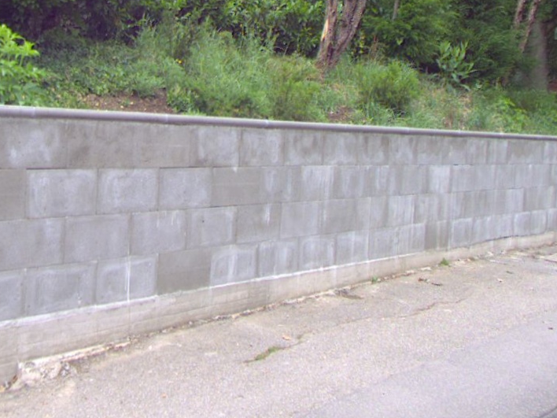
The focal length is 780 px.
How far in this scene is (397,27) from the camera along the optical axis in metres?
12.7

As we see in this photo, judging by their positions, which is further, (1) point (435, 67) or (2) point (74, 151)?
(1) point (435, 67)

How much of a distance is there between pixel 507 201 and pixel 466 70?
551 cm

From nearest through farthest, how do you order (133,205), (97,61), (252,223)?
1. (133,205)
2. (252,223)
3. (97,61)

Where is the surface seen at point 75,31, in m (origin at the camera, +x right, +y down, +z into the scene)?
(-2.36, -2.01, 8.87)

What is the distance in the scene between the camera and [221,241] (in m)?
5.19

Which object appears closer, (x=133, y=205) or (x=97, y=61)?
(x=133, y=205)

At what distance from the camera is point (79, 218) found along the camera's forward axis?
4.19 meters

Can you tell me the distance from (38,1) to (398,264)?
373 cm

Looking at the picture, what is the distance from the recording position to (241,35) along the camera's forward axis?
11.1 m

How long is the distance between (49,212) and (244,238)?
169cm

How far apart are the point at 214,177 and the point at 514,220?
4.90 metres

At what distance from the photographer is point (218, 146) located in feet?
16.7

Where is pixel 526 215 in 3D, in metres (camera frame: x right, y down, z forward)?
(2.58, 0.03, 9.37)

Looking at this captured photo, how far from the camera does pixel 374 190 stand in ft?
22.0

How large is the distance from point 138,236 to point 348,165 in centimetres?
232

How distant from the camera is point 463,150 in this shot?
315 inches

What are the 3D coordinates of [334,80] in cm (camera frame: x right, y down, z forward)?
(71, -163, 1067)

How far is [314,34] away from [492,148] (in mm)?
4326

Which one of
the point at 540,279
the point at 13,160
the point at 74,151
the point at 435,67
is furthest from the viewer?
the point at 435,67

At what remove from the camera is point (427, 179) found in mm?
7417

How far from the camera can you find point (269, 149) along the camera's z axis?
5.50 meters

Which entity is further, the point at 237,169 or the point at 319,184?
the point at 319,184
